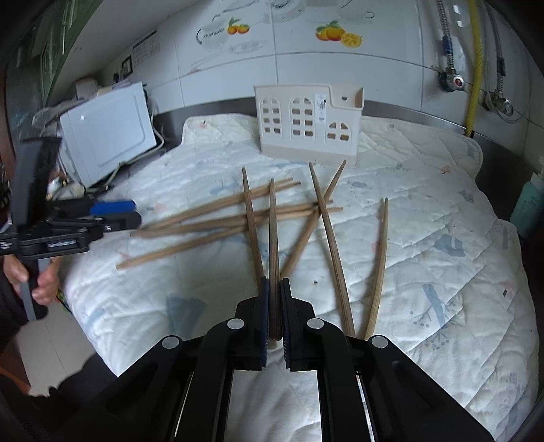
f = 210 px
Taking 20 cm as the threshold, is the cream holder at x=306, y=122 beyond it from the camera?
yes
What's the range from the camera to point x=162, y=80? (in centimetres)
49.9 cm
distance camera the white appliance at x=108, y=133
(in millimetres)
420 mm
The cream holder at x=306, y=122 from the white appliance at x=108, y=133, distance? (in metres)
0.551 m
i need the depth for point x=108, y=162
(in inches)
18.0 in
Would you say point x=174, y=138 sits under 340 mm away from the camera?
no
